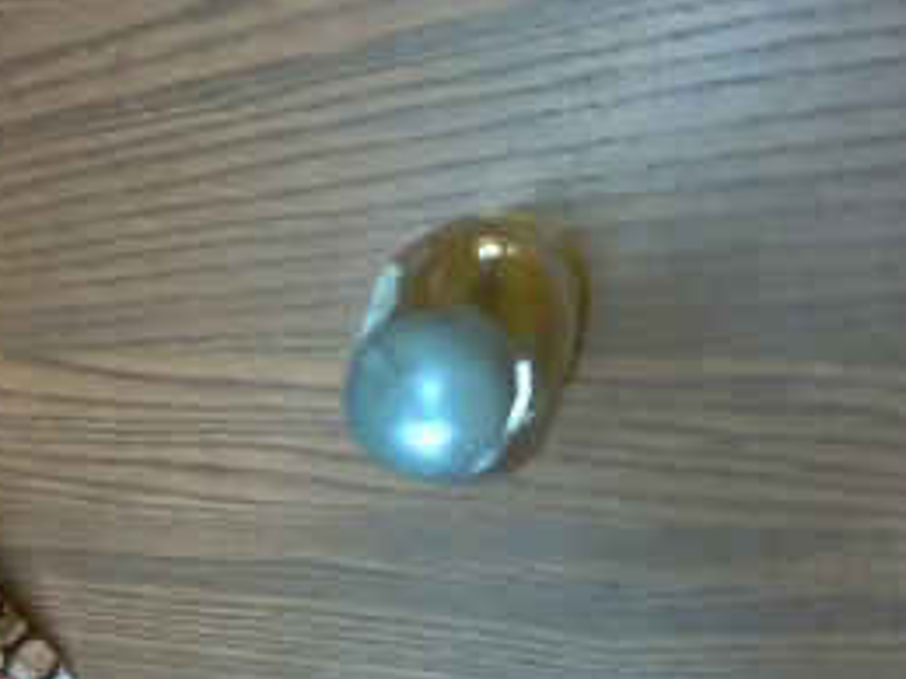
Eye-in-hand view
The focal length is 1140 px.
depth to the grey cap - 19.6cm
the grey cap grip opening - 3.0cm
